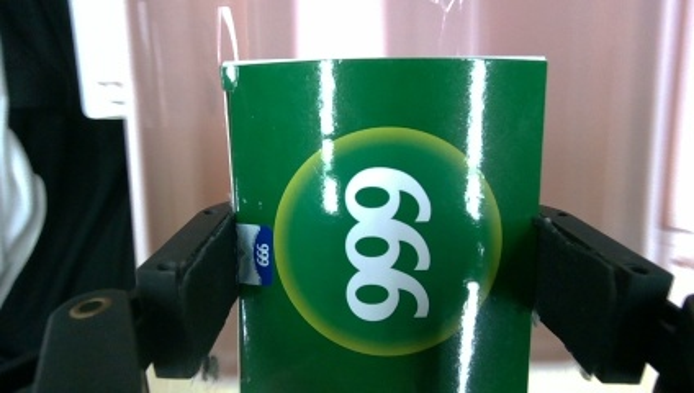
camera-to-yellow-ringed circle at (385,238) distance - 8.1 centimetres
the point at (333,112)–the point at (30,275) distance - 33.4 centimetres
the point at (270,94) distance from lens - 7.9 centimetres
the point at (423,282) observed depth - 8.2 centimetres
